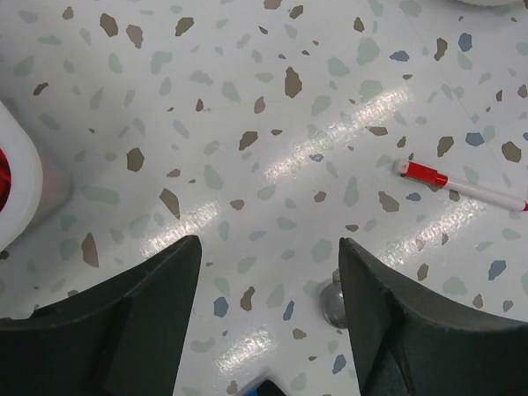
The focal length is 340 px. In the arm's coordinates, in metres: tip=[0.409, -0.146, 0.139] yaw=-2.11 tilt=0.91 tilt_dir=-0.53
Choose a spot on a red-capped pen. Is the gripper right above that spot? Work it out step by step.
Red-capped pen: at (463, 186)
Going straight down, the gripper lands at: (277, 228)
Gap right in the image ~ 0.148 m
Gap up in the image ~ 0.034 m
Image right, in the arm's axes = (cos(yaw), sin(yaw)) = (cos(-2.11), sin(-2.11)) = (-0.513, -0.858)
Image up, in the arm's axes = (-sin(yaw), cos(yaw)) = (0.858, -0.513)
Move = gap right * image right + gap up * image up = 0.148 * (-0.513, -0.858) + 0.034 * (0.858, -0.513) = (-0.047, -0.144) m
Goal = tip + move = (0.409, -0.146) + (-0.047, -0.144) = (0.362, -0.290) m
Distance to move = sqrt((-0.047)**2 + (-0.144)**2) = 0.151 m
Lined up (within 0.02 m)? 0.151 >= 0.02, so no
